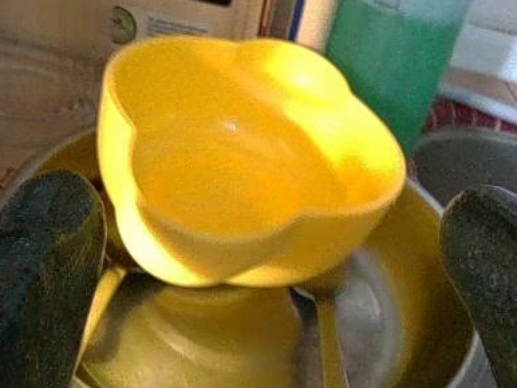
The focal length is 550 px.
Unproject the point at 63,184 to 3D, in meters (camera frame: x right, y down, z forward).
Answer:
(-0.034, -0.002, 0.093)

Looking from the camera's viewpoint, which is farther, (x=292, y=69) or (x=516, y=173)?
(x=516, y=173)

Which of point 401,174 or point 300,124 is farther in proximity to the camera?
point 300,124

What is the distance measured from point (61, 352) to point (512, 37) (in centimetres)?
44.4

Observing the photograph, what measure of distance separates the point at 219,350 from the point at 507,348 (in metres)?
0.108

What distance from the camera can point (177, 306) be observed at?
0.185 m

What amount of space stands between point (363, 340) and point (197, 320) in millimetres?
58

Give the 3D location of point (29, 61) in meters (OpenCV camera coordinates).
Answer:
(-0.110, -0.063, 0.254)

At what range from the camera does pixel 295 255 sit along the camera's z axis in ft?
0.530

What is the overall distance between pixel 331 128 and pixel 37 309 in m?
0.160

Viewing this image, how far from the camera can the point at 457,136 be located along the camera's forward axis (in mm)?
376

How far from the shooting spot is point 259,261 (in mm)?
154

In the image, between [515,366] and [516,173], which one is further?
[516,173]

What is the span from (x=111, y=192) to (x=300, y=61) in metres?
0.097

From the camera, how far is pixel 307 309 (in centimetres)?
19.2

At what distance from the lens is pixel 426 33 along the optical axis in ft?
0.798

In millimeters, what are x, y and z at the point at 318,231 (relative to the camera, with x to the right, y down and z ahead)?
(17, 10, 156)

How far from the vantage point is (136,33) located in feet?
0.864

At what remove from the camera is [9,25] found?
0.801 feet

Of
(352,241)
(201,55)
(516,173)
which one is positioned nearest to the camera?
(352,241)

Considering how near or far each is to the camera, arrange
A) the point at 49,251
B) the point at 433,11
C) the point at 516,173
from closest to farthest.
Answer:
1. the point at 49,251
2. the point at 433,11
3. the point at 516,173

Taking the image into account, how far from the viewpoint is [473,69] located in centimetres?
44.7

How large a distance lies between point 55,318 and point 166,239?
69 mm
